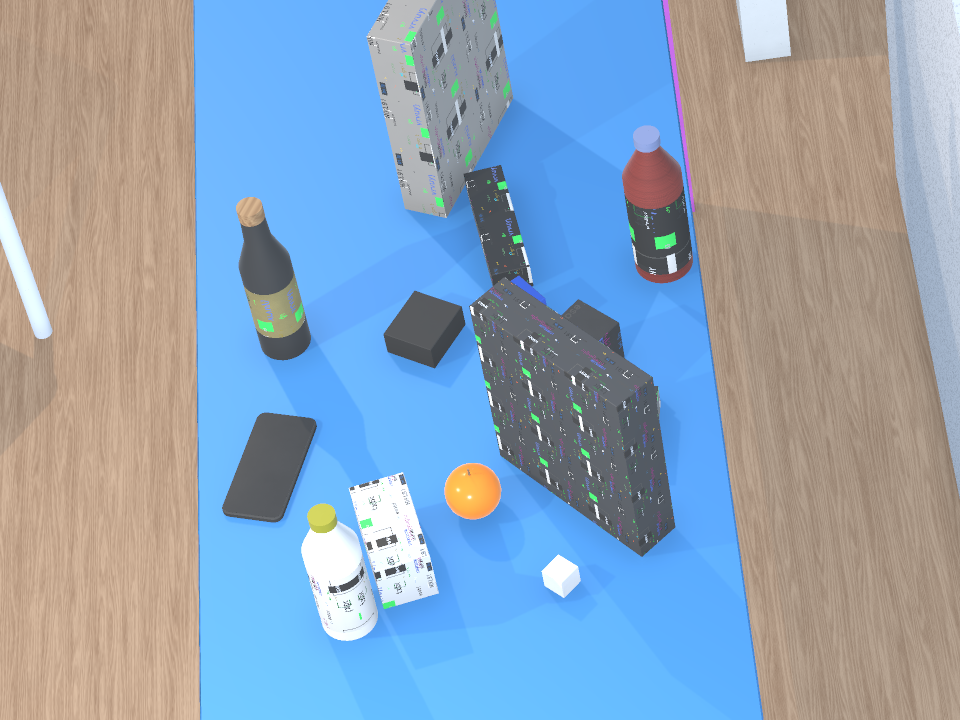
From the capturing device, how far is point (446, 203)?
4075 millimetres

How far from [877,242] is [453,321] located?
1.330m

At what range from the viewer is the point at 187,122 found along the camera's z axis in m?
5.474

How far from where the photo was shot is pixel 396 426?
3.887 m

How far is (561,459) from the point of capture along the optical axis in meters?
3.716

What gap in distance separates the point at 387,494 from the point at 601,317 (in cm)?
32.8

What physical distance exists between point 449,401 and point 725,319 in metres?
1.221

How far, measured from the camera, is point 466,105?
4.066 m

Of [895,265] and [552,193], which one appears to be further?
[895,265]

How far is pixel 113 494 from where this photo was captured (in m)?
4.992

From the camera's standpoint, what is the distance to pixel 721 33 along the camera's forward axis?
5.440 m

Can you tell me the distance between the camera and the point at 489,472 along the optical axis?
12.338 ft

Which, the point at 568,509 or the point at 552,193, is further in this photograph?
the point at 552,193

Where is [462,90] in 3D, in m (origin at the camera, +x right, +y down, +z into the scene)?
(-0.021, -0.319, 4.043)

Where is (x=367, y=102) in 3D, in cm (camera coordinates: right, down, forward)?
(-13.9, -31.9, 423.3)

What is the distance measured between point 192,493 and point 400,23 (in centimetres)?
126.8
